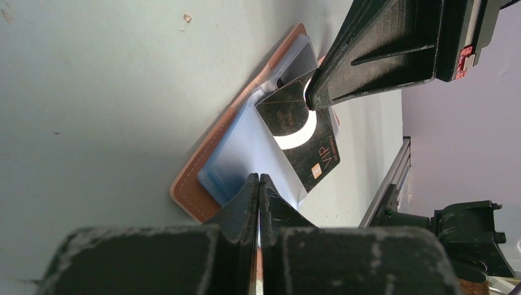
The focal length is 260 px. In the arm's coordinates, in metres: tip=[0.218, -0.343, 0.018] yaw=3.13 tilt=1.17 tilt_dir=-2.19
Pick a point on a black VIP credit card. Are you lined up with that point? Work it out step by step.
Black VIP credit card: pixel (299, 126)
Spot straight below the gripper: (241, 177)
Gap right in the picture ≈ 0.045 m
Gap up in the picture ≈ 0.033 m
Picture right, in the arm's axes = (cos(yaw), sin(yaw)) = (cos(3.13), sin(3.13)) = (-1.000, 0.012)
Picture up, in the arm's axes = (-sin(yaw), cos(yaw)) = (-0.012, -1.000)
Move = gap right * picture right + gap up * picture up = 0.045 * (-1.000, 0.012) + 0.033 * (-0.012, -1.000) = (-0.045, -0.032) m
Goal = tip + move = (0.218, -0.343) + (-0.045, -0.032) = (0.173, -0.375) m
Length of the move = sqrt((-0.045)^2 + (-0.032)^2) = 0.055 m
Lined up (within 0.02 m)? 0.055 >= 0.02, so no
